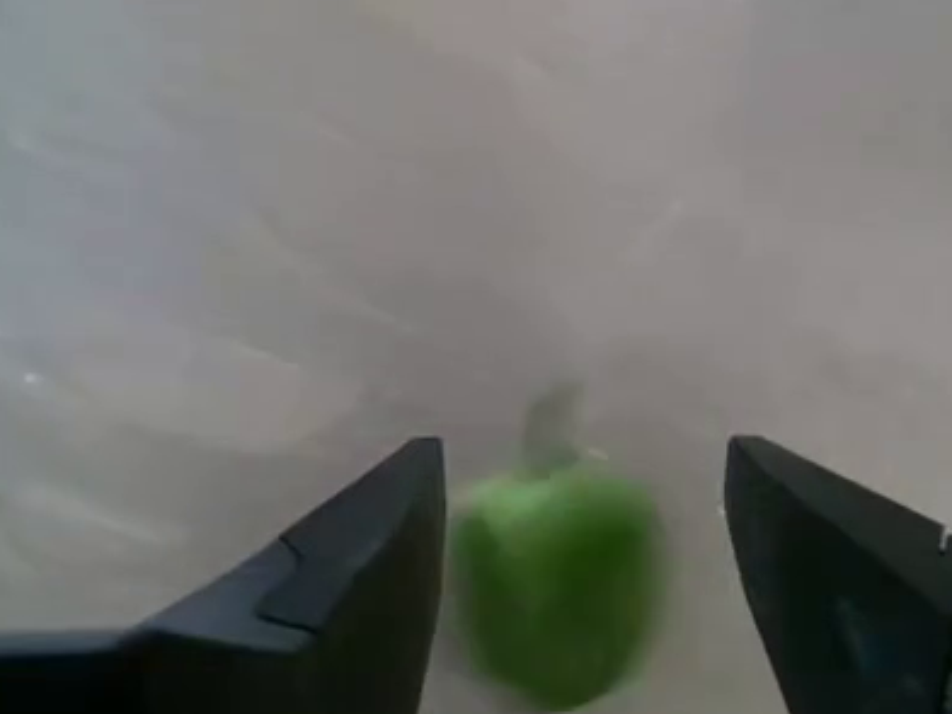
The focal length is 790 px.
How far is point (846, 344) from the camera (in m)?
0.141
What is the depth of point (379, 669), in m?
0.071
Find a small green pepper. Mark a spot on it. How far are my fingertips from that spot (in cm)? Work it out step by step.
Where the fingertips would meet: pixel (602, 468), depth ≈ 10.9 cm
Small green pepper: pixel (558, 577), depth ≈ 13.5 cm
Ahead = object depth − fingertip depth = 13.5 − 10.9 = 2.6 cm
Right of the fingertips ≈ -0.5 cm
Down from the fingertips ≈ 2.3 cm
Total distance = √(ahead² + right² + down²) = √(2.6² + (-0.5)² + 2.3²) = 3.5 cm
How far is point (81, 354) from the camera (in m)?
0.135
